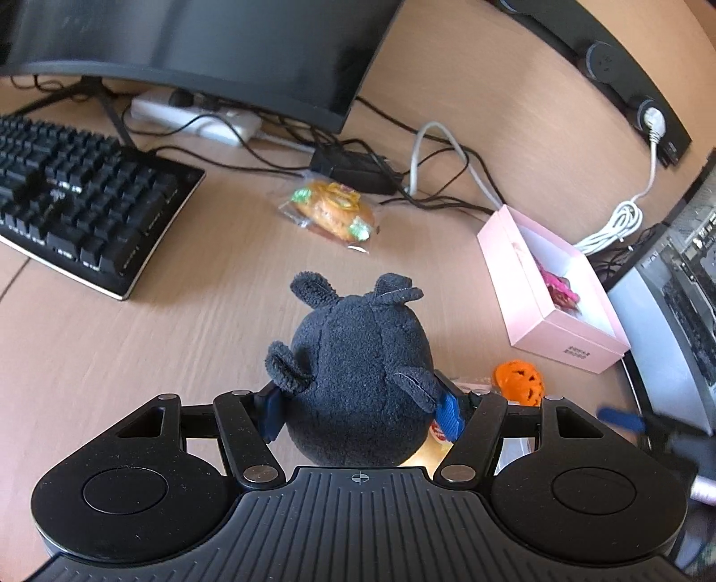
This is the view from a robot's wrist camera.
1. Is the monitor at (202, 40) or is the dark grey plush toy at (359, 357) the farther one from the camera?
the monitor
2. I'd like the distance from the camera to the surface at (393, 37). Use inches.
roughly 12.6 inches
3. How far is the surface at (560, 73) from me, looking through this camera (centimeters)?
roughly 32.0 centimeters
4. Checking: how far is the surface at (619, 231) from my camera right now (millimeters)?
roughly 444 millimeters
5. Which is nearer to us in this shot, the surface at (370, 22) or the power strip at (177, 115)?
the surface at (370, 22)
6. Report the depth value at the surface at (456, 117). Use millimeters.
roughly 397 millimeters
